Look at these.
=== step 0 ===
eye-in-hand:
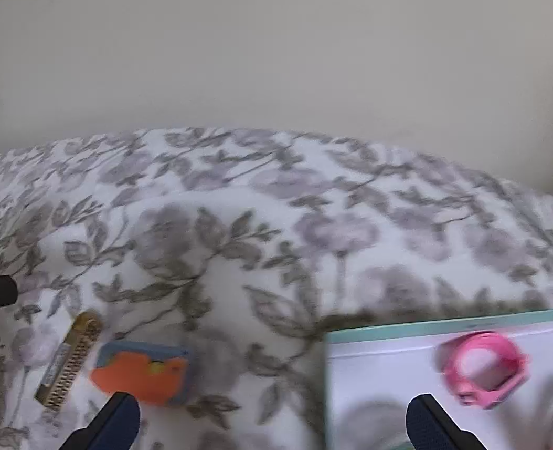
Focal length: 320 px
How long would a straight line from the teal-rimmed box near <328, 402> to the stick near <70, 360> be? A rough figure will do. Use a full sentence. The vector from the teal-rimmed box near <328, 402> to the stick near <70, 360> has a length of 19 centimetres.
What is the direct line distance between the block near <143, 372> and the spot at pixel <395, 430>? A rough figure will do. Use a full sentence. The segment joining the block near <143, 372> and the spot at pixel <395, 430> has a length of 17 centimetres.
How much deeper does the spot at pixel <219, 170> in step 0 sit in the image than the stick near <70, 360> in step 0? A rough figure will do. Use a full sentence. The depth of the spot at pixel <219, 170> in step 0 exceeds that of the stick near <70, 360> in step 0 by 16 centimetres.
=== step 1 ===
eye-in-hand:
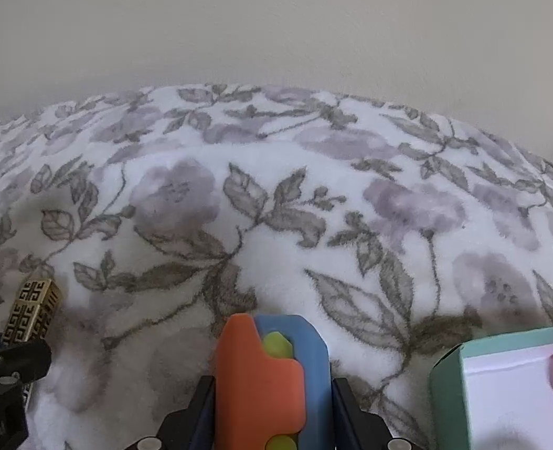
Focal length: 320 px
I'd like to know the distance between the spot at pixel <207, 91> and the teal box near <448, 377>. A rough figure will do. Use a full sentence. The teal box near <448, 377> lies at a distance from the spot at pixel <207, 91> of about 33 centimetres.
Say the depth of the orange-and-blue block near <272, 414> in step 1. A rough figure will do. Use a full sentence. Along the camera's viewing axis, the orange-and-blue block near <272, 414> in step 1 is 9 centimetres out.
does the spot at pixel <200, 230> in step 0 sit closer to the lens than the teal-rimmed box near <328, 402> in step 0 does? no
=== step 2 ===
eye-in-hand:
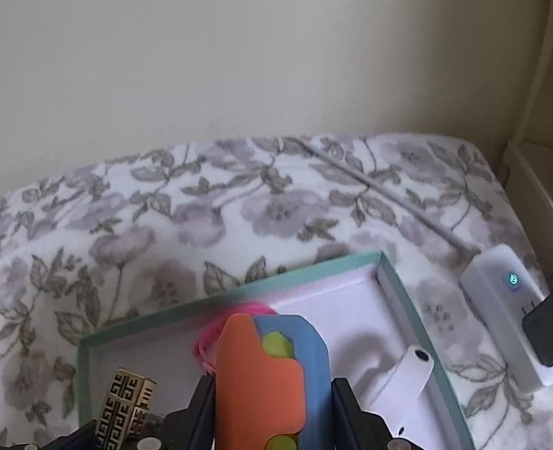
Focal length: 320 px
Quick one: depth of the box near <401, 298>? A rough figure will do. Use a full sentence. The range from the camera to the box near <401, 298> is 20 centimetres.
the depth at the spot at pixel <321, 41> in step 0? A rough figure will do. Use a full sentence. The image puts the spot at pixel <321, 41> in step 0 at a depth of 32 centimetres.
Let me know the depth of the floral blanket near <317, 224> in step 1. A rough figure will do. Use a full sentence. Relative to the camera, the floral blanket near <317, 224> in step 1 sits at a depth of 18 centimetres.
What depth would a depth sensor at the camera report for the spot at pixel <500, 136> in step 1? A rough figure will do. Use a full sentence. Relative to the camera, the spot at pixel <500, 136> in step 1 sits at a depth of 28 centimetres.
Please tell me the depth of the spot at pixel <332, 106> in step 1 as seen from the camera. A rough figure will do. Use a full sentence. The image puts the spot at pixel <332, 106> in step 1 at a depth of 29 centimetres.
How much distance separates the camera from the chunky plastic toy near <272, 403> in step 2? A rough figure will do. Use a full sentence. The chunky plastic toy near <272, 403> in step 2 lies at roughly 9 centimetres from the camera.
